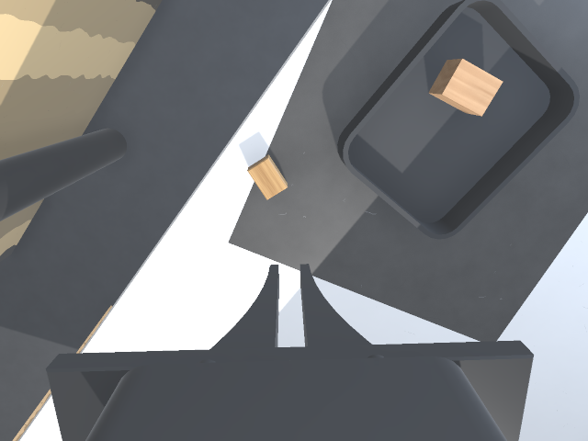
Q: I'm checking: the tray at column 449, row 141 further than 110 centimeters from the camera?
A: no
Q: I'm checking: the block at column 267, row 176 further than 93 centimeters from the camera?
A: no
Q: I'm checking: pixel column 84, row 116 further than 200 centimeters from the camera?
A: no
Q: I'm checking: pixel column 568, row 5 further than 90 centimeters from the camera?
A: no
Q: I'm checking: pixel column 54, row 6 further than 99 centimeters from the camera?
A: no
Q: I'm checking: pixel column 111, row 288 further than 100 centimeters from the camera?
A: yes
